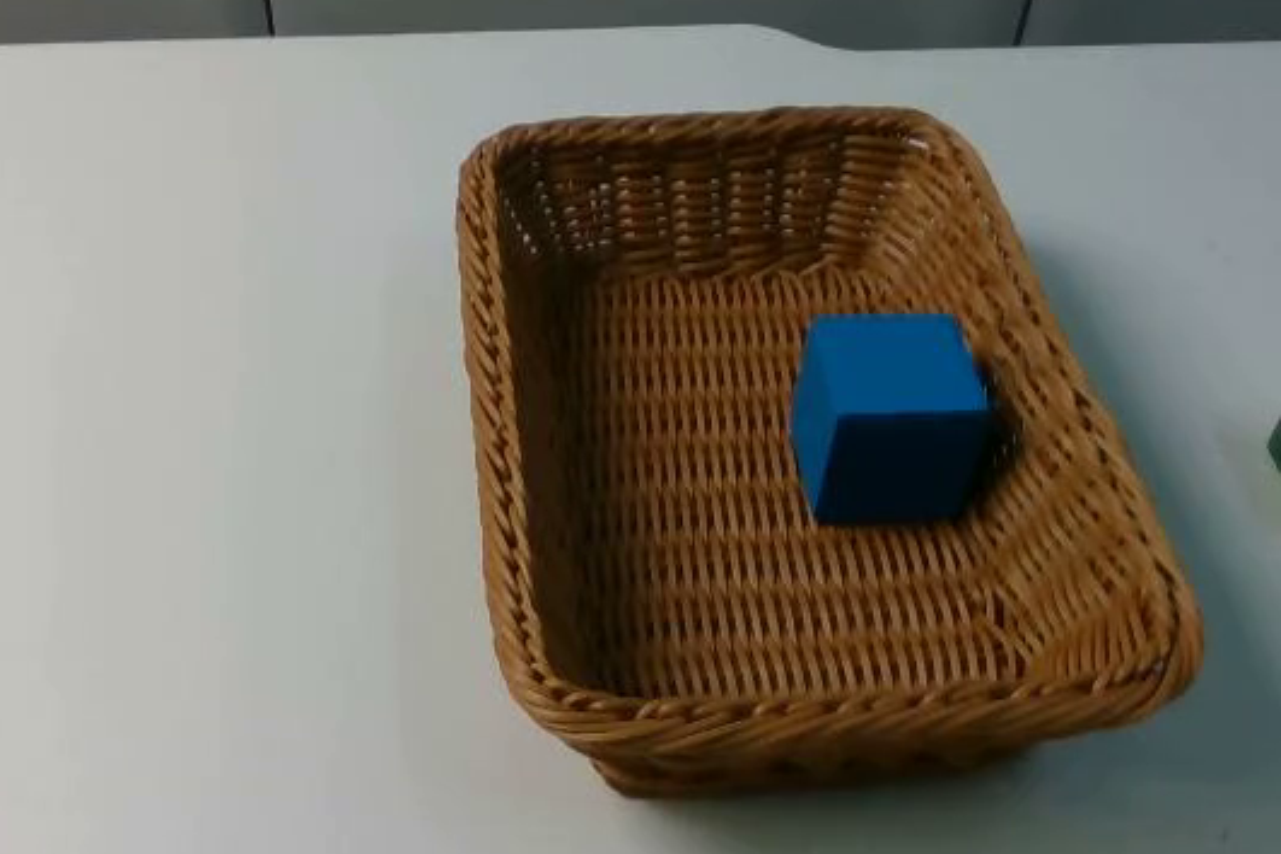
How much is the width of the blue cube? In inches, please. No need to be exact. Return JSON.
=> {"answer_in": 3}
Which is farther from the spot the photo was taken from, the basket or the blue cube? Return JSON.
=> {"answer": "blue cube"}
